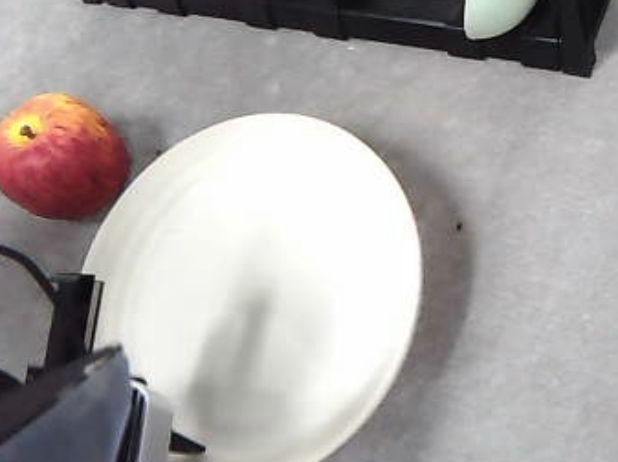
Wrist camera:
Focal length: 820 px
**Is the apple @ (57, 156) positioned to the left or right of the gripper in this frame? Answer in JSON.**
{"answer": "left"}

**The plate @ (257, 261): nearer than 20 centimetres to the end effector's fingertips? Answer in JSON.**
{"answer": false}

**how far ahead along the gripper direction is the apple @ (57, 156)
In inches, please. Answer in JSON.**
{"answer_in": 13.4}

